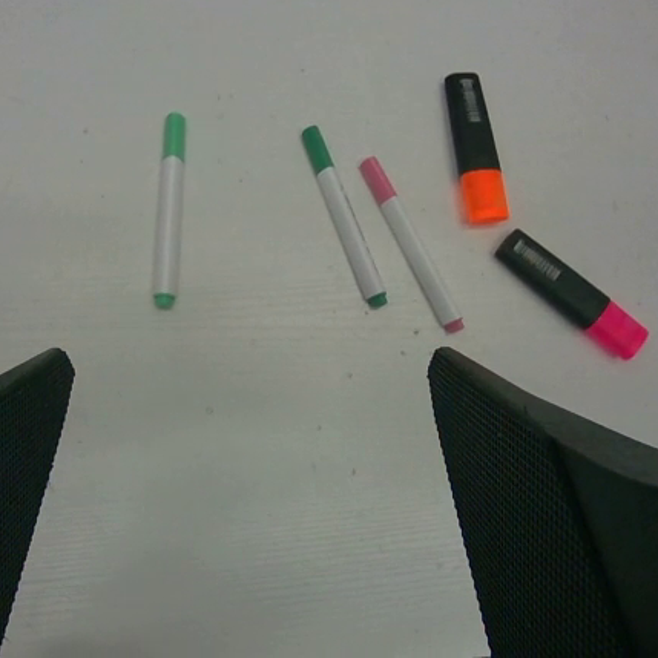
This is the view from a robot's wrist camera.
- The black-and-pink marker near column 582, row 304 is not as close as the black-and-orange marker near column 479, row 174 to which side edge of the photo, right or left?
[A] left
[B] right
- A
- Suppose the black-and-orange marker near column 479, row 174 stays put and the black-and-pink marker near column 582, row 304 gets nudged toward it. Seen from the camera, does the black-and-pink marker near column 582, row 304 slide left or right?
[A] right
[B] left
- B
